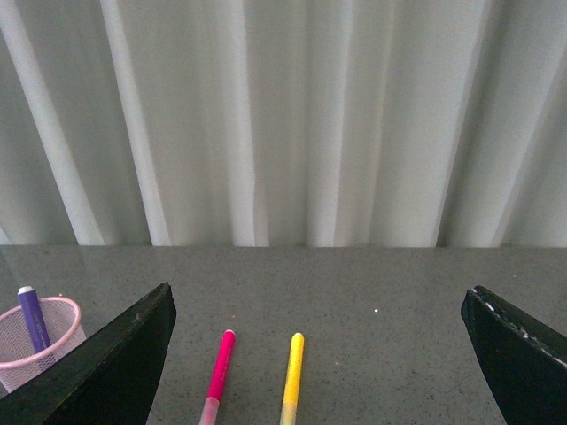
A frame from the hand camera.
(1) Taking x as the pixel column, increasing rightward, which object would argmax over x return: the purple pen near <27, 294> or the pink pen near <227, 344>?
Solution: The pink pen.
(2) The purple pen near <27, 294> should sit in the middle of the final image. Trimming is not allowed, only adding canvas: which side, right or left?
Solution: Left.
